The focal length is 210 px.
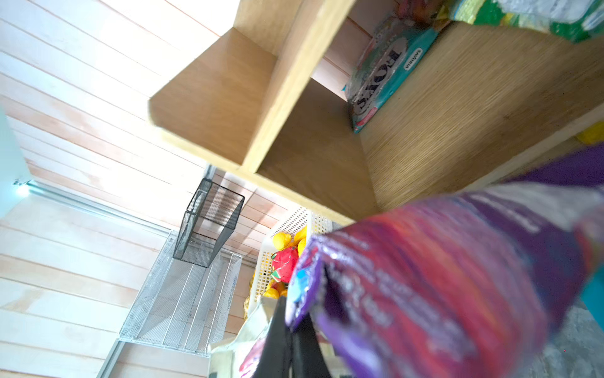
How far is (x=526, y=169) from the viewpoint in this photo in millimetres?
139

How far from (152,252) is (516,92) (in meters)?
1.053

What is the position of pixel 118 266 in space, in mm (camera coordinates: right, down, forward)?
(-626, 284, 784)

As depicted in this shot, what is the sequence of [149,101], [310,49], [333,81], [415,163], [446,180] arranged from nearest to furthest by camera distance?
[310,49] < [149,101] < [446,180] < [415,163] < [333,81]

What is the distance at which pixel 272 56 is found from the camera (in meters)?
0.326

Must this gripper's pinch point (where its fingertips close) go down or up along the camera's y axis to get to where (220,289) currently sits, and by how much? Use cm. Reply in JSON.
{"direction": "down", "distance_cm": 33.2}

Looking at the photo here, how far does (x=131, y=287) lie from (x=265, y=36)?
89.6 centimetres

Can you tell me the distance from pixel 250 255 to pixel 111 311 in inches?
20.26

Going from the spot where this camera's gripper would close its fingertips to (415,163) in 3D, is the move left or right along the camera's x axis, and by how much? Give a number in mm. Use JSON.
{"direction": "right", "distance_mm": 128}

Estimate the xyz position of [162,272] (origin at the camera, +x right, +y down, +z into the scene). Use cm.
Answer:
(-43.8, 28.5, 74.1)

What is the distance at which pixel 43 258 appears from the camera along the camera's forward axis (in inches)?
27.81

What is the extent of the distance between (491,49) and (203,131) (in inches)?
9.77

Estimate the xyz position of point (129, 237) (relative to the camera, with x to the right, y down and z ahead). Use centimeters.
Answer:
(-63.4, 19.5, 85.0)

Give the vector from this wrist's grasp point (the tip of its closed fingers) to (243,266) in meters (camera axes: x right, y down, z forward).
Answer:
(-0.205, 0.305, 0.901)

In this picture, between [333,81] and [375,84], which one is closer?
[375,84]

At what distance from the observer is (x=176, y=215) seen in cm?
83.6

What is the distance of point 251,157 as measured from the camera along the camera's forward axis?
0.504 ft

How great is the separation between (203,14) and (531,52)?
17.25 inches

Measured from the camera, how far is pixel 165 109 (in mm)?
156

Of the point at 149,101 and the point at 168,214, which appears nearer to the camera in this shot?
the point at 149,101

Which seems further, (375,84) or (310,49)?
(375,84)

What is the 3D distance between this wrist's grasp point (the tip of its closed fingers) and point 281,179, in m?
0.098

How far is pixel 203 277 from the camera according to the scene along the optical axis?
0.811 m

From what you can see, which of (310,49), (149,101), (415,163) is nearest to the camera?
(310,49)

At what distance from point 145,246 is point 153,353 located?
35.5 cm

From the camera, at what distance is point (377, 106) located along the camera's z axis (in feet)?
0.947

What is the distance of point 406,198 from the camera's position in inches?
7.91
